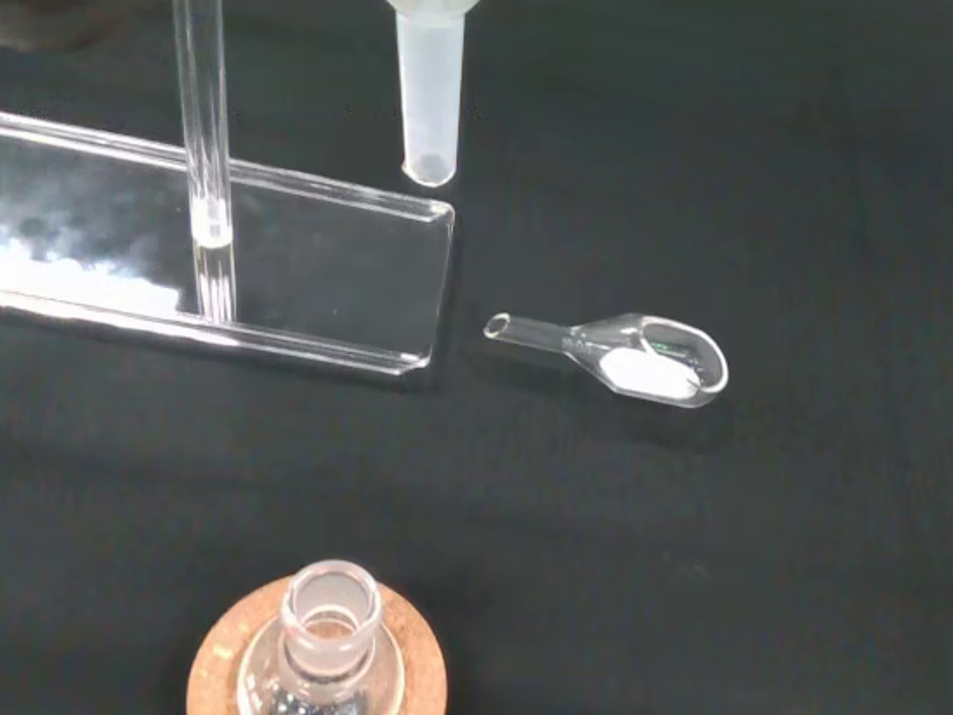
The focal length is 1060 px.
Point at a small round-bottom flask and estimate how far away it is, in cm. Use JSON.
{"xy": [322, 674], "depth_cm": 29.9}
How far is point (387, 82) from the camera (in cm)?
54.5
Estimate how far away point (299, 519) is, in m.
0.393
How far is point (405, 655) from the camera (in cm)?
34.0
